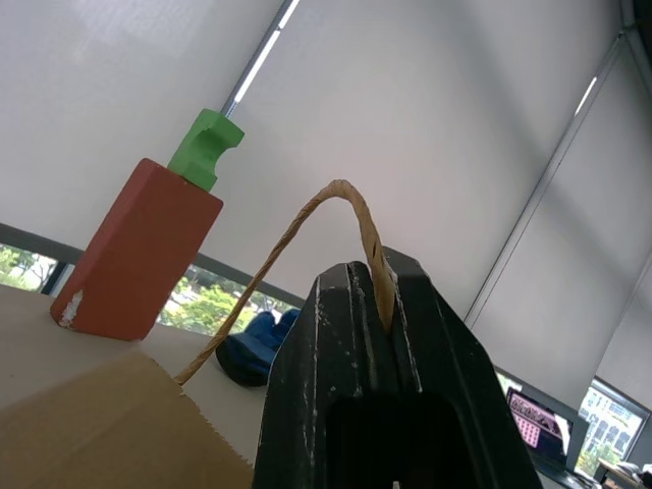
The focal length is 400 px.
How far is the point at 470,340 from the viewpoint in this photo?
64 mm

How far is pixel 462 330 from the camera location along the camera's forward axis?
65 millimetres

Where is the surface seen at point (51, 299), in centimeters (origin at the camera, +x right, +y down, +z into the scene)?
(-37.0, 7.4, 54.2)

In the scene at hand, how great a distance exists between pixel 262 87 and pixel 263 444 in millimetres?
922

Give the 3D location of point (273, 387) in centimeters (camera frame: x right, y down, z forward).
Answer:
(-0.8, 2.2, 6.3)

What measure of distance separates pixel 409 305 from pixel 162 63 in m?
0.823

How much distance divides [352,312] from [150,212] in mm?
490

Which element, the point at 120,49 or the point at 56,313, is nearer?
the point at 56,313

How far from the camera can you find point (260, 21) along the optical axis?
83.4cm

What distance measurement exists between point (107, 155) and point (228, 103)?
0.266 meters

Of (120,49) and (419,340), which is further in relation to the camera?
(120,49)

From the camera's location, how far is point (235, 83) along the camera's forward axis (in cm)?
83.8

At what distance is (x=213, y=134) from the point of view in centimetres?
53.4

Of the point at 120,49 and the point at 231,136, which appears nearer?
the point at 231,136

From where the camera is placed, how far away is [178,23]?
74.5cm

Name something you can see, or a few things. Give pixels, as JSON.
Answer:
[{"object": "handle", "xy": [302, 215]}]

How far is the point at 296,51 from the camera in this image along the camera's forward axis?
0.914m

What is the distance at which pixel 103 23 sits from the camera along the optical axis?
2.219 feet
